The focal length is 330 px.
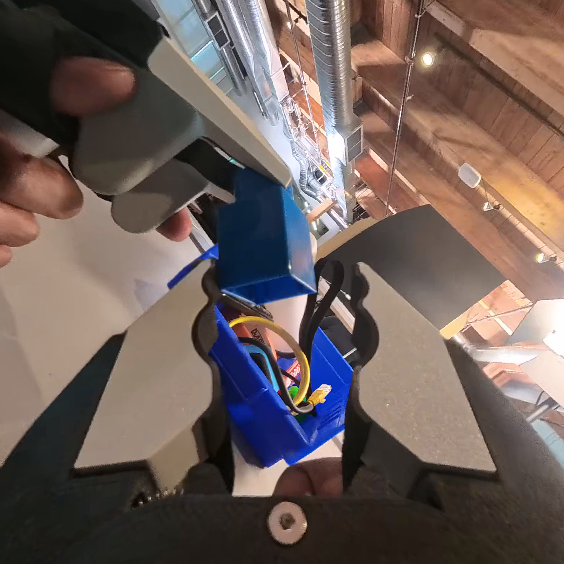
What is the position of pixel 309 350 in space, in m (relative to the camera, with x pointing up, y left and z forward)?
(-0.084, -0.034, 0.397)

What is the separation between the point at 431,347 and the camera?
0.290ft

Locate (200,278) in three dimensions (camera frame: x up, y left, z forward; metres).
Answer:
(0.001, 0.029, 0.117)

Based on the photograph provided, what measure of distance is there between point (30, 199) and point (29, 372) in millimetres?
86

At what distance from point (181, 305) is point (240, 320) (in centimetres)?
26.7

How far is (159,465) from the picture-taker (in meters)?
0.061

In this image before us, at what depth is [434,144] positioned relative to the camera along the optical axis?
370.5cm

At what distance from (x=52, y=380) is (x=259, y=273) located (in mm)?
130

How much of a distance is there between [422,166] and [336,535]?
5.425 metres

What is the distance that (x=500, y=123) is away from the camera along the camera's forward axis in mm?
3251

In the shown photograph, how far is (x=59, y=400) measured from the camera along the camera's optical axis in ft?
0.235

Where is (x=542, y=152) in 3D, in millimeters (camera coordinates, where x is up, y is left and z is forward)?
(1187, -2401, 3045)

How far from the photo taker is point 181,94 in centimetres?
12.1

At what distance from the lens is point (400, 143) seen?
4971mm

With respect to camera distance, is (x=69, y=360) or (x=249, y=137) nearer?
(x=249, y=137)

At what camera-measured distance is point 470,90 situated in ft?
10.846

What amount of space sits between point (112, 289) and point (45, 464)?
0.250m

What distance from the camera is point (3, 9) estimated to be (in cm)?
11.0

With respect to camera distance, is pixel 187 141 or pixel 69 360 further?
pixel 69 360

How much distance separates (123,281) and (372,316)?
0.914ft
